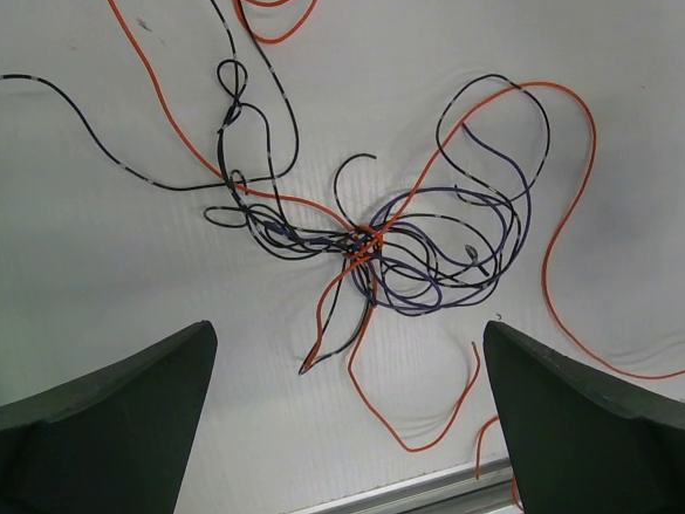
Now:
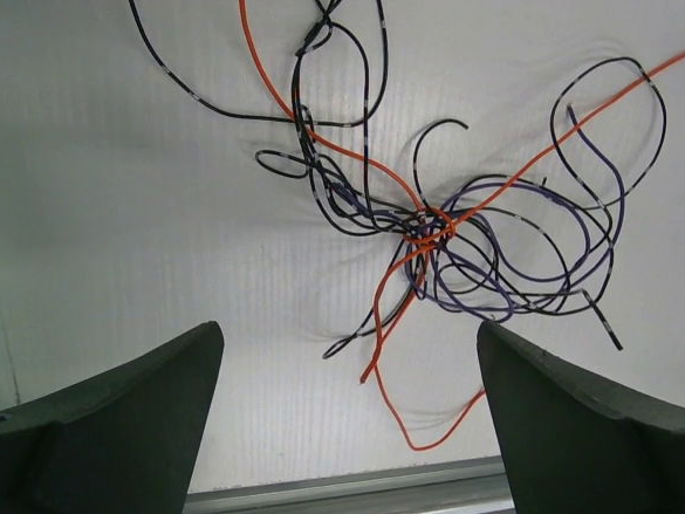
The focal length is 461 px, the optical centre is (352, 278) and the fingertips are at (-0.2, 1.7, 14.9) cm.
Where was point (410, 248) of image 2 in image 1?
[351, 264]
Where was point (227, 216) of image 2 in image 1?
[194, 269]
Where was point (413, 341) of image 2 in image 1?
[383, 349]
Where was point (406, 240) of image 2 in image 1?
[347, 258]
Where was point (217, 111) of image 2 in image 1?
[169, 189]
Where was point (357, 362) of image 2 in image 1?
[338, 378]
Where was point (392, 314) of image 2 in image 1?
[358, 328]
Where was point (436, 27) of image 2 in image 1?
[328, 88]
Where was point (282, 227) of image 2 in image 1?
[243, 271]
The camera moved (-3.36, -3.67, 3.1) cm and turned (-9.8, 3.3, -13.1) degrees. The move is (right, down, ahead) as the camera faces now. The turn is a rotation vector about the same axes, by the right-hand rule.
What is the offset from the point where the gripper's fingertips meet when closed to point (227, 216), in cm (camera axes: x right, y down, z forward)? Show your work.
In image 1: (194, 269)
Lens distortion: small
With the camera's turn undone = (194, 269) rotated by (9.8, -3.3, 13.1) degrees = (175, 148)
Shift in y = 148 − 216 = -68 px
Pixels from centre = 148 − 278 = -130 px
Depth = (focal length × move down − pixels from centre × move ahead) / shift = (461 × (-3.67) − (-130) × 3.1) / (-68) = (-1691.87 − (-403)) / (-68) = -1288.87 / (-68) = 19.0 cm
Right of the camera = (x − centre x) × depth / focal length = (227 − 352) × 19.0 / 461 = -5.2 cm
Down from the camera = (y − centre y) × depth / focal length = (216 − 278) × 19.0 / 461 = -2.6 cm
Offset = (right, down, depth) − fingertips = (-5.2, -2.6, 19.0) − (-0.2, 1.7, 14.9) = (-5.0, -4.3, 4.1) cm
Between the fingers? no
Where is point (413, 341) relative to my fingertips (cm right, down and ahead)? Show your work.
In image 1: (383, 349)
Lens distortion: small
With the camera's turn undone = (383, 349) rotated by (9.8, -3.3, 13.1) degrees = (349, 272)
Shift in y = 272 − 341 = -69 px
Pixels from centre = 272 − 278 = -6 px
Depth = (focal length × move down − pixels from centre × move ahead) / shift = (461 × (-3.67) − (-6) × 3.1) / (-69) = (-1691.87 − (-18.6)) / (-69) = -1673.27 / (-69) = 24.3 cm
Right of the camera = (x − centre x) × depth / focal length = (413 − 352) × 24.3 / 461 = 3.2 cm
Down from the camera = (y − centre y) × depth / focal length = (341 − 278) × 24.3 / 461 = 3.3 cm
Offset = (right, down, depth) − fingertips = (3.2, 3.3, 24.3) − (-0.2, 1.7, 14.9) = (3.4, 1.6, 9.4) cm
Between the fingers? no
